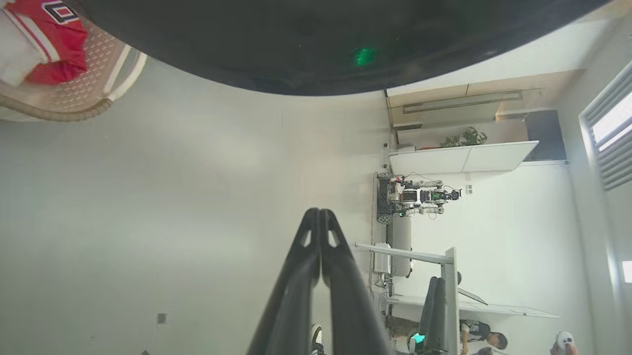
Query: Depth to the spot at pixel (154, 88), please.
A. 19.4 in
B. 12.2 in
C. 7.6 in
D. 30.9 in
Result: A
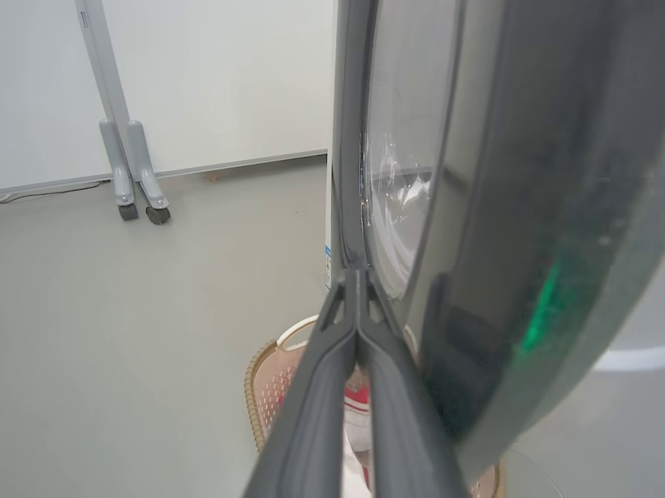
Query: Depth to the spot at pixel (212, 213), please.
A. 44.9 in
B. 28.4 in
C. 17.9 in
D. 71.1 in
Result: A
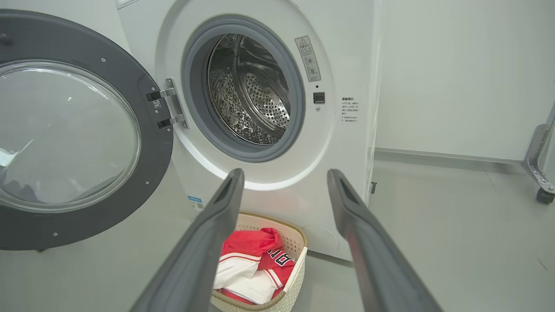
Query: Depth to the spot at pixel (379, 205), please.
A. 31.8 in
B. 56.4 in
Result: A
